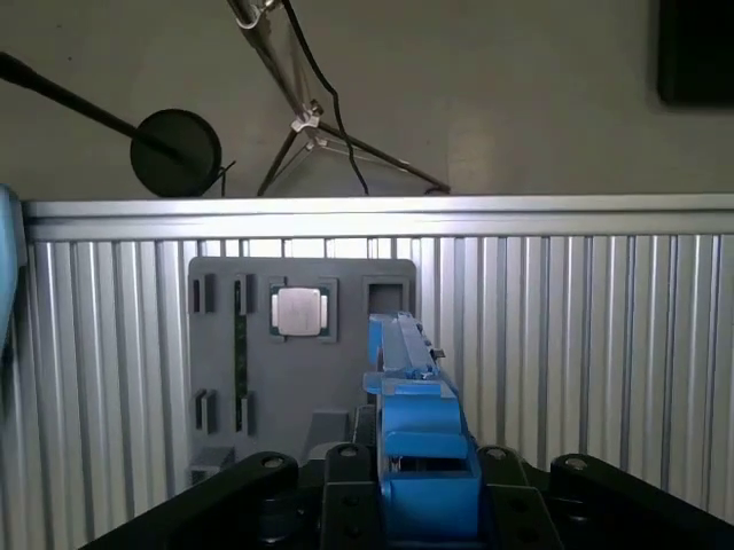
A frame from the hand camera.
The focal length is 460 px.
Taking depth into account, the small square silver chip at (299, 311) and the grey fixture at (304, 389) are 7.4cm apart.
The front-to-back separation from the grey fixture at (304, 389) back to pixel (440, 56) is 79.9cm.
From the viewpoint of this photo, the small square silver chip at (299, 311) is 40.1cm away.
Looking through the camera, pixel (343, 203) is about 41.4cm away.
